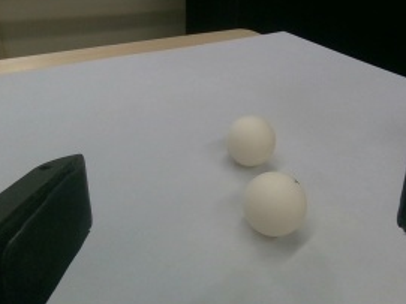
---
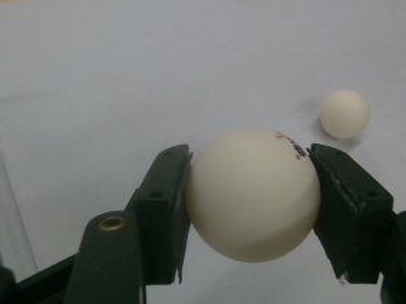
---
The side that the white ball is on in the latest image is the right.
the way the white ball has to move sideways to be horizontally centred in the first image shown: left.
